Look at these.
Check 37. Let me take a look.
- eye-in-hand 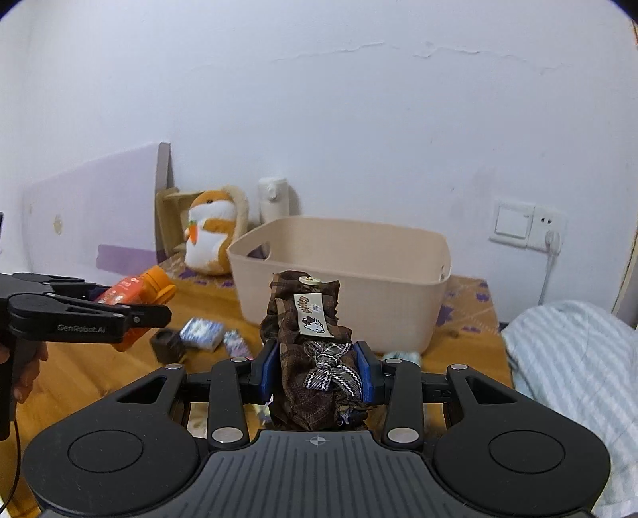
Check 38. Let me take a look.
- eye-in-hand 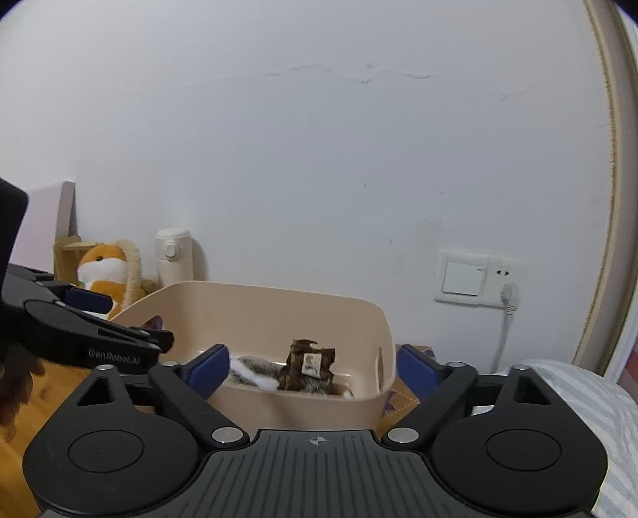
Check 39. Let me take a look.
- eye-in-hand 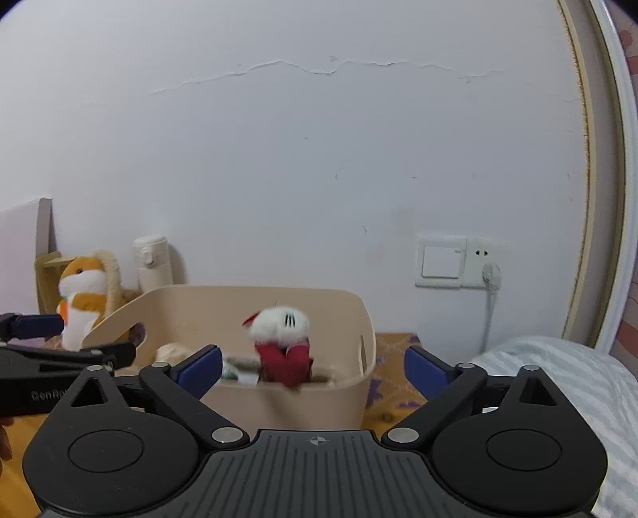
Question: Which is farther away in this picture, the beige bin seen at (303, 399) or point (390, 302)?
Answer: point (390, 302)

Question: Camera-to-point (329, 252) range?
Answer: about 0.479 m

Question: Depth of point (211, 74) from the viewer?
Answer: about 0.392 m

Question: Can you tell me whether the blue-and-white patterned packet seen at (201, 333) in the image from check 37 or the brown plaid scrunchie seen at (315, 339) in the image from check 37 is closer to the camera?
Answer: the brown plaid scrunchie

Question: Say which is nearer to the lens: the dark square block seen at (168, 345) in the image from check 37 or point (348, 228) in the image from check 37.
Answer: the dark square block seen at (168, 345) in the image from check 37

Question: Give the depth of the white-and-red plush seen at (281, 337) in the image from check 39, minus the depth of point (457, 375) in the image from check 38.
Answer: 0.142 m

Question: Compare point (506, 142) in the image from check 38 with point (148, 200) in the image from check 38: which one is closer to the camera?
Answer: point (506, 142) in the image from check 38

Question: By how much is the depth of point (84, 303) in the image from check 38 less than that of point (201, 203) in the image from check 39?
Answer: 0.261 m

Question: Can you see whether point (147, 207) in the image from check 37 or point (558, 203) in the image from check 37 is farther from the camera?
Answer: point (147, 207) in the image from check 37

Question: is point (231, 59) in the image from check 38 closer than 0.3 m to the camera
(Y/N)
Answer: N

